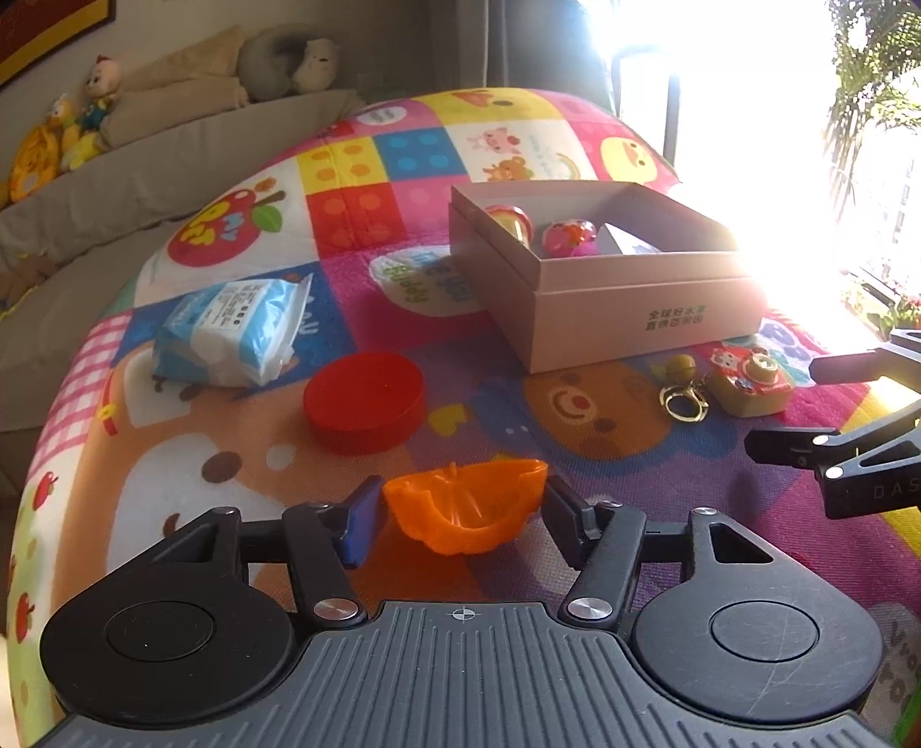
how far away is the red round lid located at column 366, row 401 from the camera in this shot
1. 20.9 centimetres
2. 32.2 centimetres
1.
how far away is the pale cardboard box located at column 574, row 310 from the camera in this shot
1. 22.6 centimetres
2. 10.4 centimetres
1.
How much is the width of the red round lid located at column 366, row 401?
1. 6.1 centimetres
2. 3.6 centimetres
1.
